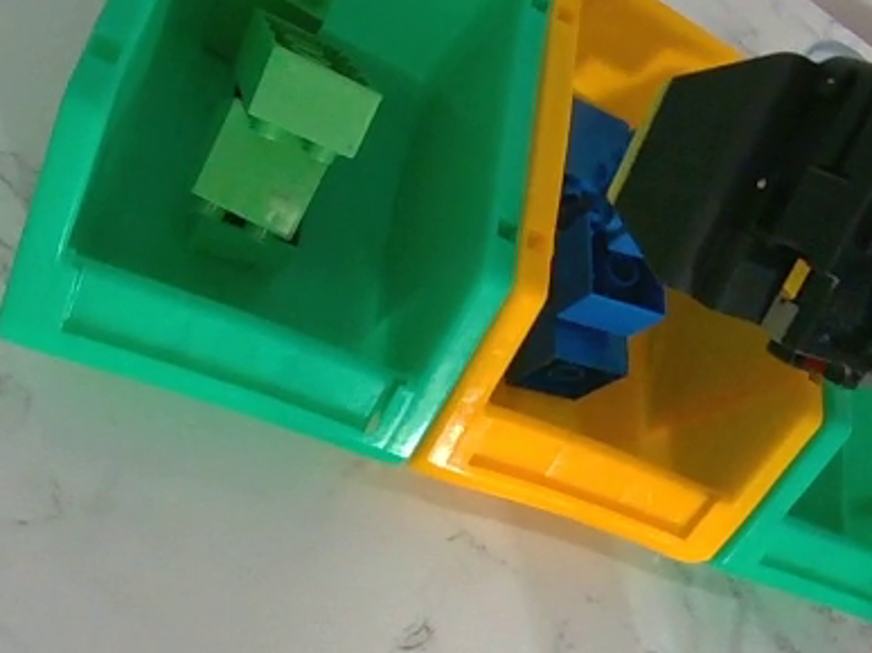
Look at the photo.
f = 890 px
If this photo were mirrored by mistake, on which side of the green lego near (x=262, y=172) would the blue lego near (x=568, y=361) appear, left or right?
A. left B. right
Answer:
A. left
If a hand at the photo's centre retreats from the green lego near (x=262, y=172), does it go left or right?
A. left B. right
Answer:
B. right
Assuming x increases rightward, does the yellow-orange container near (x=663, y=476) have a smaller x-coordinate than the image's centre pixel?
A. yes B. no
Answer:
B. no
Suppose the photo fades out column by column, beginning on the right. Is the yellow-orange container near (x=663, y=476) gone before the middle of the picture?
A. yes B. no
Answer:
A. yes
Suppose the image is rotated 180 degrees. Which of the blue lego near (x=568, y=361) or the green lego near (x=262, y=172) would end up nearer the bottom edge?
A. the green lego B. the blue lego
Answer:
A. the green lego
